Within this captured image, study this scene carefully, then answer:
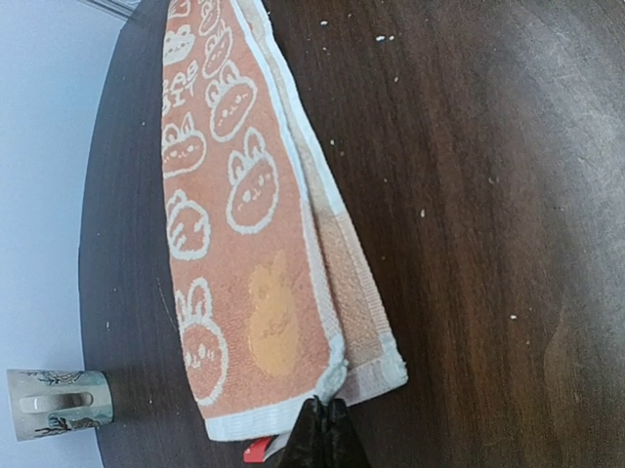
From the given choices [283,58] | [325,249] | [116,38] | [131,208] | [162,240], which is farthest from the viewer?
[116,38]

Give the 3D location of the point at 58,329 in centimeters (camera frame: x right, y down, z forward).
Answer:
(-43.6, 14.2, 41.2)

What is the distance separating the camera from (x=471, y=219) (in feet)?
0.393

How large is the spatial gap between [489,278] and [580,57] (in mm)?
104

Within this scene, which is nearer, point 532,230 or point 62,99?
point 532,230

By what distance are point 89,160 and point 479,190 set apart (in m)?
0.663

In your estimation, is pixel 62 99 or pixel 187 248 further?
pixel 62 99

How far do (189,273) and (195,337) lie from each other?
41 mm

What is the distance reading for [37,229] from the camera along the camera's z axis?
1.374 ft

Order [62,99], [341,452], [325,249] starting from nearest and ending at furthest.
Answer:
[341,452] → [325,249] → [62,99]

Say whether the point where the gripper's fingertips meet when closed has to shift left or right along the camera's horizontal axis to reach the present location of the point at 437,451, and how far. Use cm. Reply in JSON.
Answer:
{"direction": "right", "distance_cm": 4.8}

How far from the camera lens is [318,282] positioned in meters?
0.148

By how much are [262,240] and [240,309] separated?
0.040 meters

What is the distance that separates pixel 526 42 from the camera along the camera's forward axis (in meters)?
0.107

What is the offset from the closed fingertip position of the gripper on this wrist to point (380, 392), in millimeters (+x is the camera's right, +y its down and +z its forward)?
(24, 10, 35)

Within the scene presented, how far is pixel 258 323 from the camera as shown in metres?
0.165

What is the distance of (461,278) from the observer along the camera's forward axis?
0.120 m

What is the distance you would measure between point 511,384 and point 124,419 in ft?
1.315

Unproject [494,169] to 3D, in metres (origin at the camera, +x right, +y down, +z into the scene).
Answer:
(0.069, -0.030, 0.116)

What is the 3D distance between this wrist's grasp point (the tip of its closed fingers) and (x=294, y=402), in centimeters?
5.8

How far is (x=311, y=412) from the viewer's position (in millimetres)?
80

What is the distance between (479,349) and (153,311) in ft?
0.854

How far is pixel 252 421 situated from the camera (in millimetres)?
155

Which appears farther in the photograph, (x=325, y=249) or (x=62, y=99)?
(x=62, y=99)

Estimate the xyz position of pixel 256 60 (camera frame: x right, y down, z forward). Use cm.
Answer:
(-4.5, -12.8, 20.2)

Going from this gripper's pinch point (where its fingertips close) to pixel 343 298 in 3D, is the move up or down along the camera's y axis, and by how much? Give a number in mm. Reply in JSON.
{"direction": "up", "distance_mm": 29}

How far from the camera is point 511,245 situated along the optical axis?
0.359 feet
